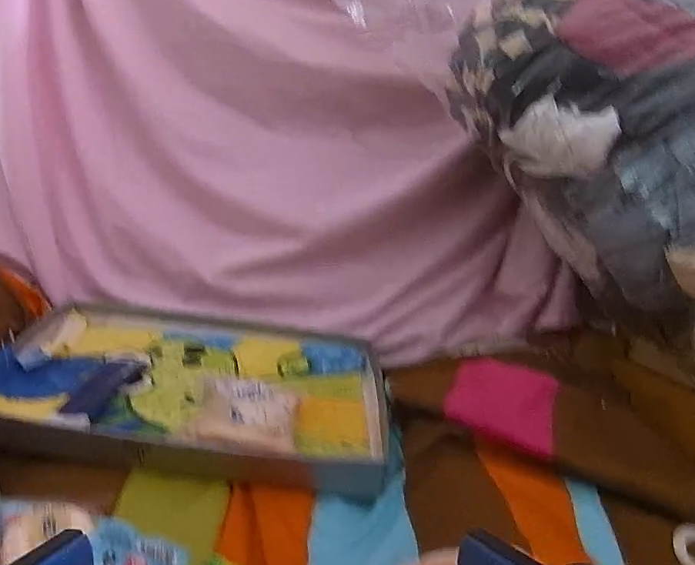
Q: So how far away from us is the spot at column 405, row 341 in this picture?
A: 63.1 cm.
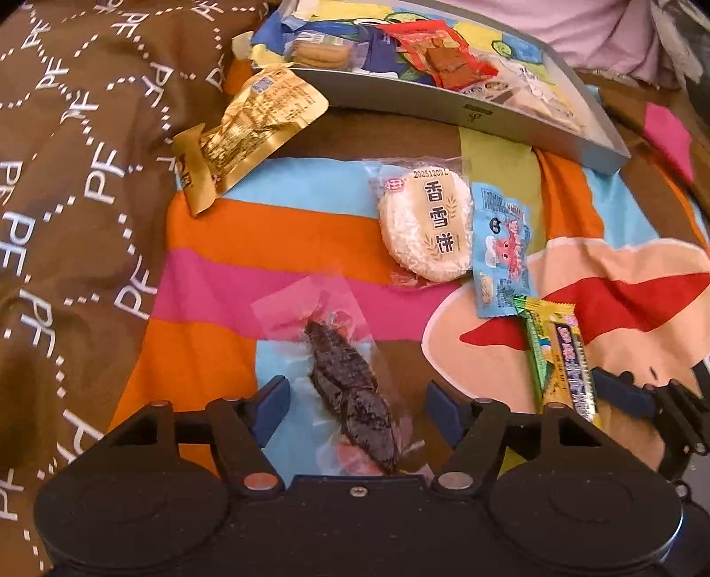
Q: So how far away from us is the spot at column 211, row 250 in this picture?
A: 17.2 cm.
